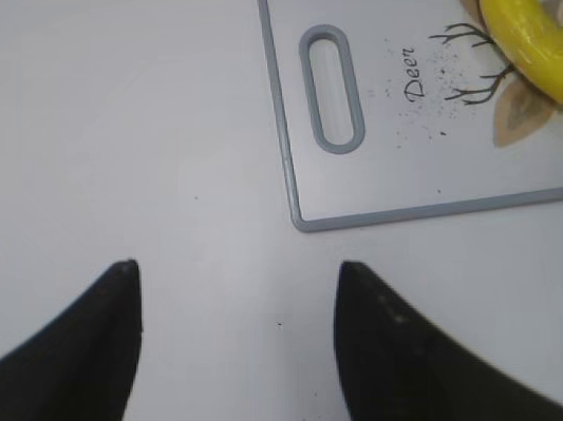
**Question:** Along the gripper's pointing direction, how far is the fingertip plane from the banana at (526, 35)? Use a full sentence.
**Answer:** Projected onto the approach axis, the distance from the fingertips to the banana at (526, 35) comes to 0.290 m.

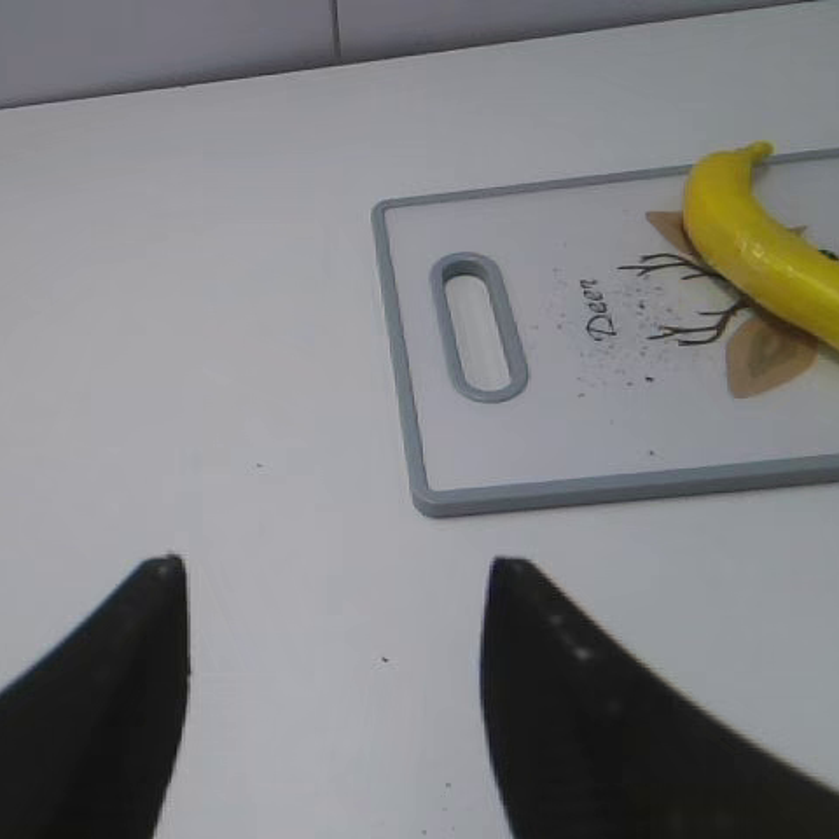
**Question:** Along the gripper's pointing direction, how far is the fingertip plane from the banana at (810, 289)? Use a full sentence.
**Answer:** Projected onto the approach axis, the distance from the fingertips to the banana at (810, 289) comes to 0.306 m.

